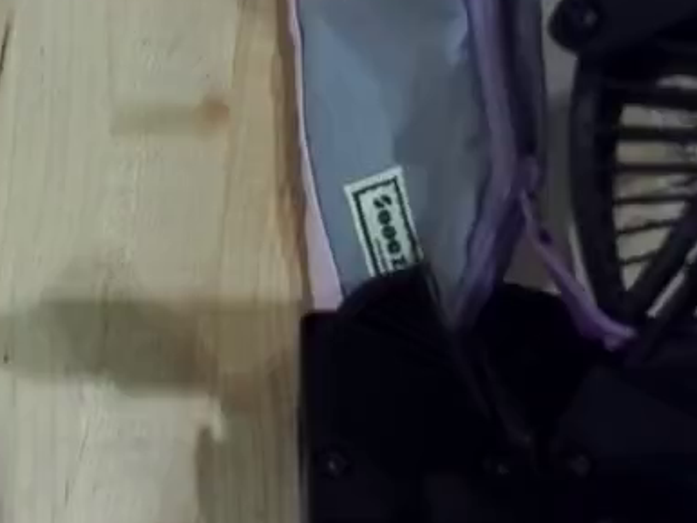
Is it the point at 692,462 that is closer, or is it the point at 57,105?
the point at 692,462

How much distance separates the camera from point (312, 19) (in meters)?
0.209

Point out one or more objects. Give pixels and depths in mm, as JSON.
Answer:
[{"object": "bag", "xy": [399, 131], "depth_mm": 193}]

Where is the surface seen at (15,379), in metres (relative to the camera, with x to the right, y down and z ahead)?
(-0.119, 0.042, 0.228)

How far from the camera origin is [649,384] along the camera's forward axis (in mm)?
155

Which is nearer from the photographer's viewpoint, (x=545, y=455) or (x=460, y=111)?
(x=545, y=455)

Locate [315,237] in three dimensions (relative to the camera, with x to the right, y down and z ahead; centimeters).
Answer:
(-1.3, -0.9, 25.2)

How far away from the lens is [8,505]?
22.0 centimetres

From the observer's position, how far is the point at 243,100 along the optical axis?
268mm

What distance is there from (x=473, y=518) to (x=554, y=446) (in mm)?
33

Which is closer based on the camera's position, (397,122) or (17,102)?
(397,122)

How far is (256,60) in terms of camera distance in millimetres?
272

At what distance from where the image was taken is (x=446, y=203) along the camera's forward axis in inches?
7.30

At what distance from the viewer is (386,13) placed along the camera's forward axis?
194 mm

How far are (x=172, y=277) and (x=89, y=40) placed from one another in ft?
0.340

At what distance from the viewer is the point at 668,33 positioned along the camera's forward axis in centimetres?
11.9

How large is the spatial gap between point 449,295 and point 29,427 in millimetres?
155

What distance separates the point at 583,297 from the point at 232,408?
0.437 ft
